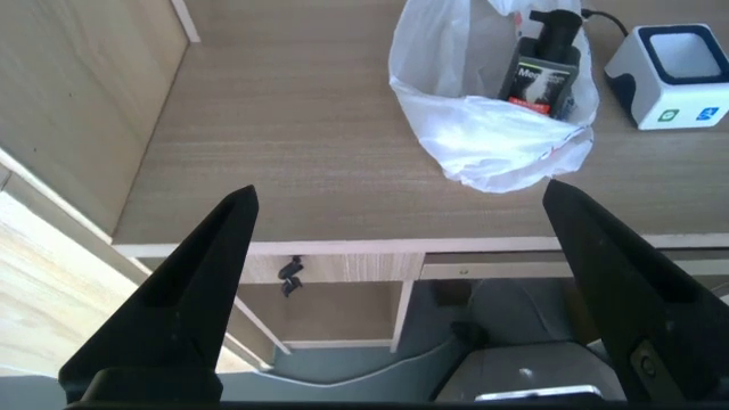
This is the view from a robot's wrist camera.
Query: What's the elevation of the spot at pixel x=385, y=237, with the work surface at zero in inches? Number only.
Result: 0.0
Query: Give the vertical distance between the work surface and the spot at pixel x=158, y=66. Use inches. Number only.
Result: 1.3
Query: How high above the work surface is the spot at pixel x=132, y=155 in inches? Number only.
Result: 0.6
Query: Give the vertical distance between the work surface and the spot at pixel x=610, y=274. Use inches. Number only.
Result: 9.5
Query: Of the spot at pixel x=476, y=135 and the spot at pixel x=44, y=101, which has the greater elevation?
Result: spot at pixel x=44, y=101
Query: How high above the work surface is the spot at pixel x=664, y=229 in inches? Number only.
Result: 0.0
